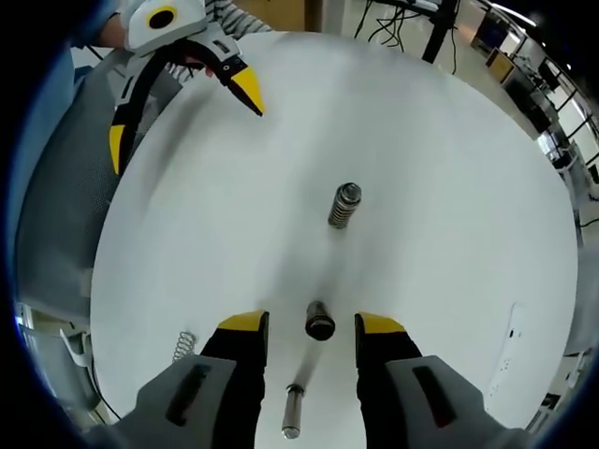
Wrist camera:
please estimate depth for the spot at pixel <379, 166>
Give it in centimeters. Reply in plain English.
Looking through the camera, the spot at pixel <379, 166> is about 17.9 cm away.
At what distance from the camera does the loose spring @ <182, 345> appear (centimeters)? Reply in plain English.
Measured from the camera, the loose spring @ <182, 345> is 13.7 cm away.
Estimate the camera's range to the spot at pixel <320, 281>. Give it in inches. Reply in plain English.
The depth of the spot at pixel <320, 281> is 6.0 in.
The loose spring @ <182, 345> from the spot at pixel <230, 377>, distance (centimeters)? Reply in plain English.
Straight-line distance, the loose spring @ <182, 345> to the spot at pixel <230, 377>: 13.7 cm.
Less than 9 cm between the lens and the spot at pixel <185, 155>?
No.
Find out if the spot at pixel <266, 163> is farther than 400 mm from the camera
No.
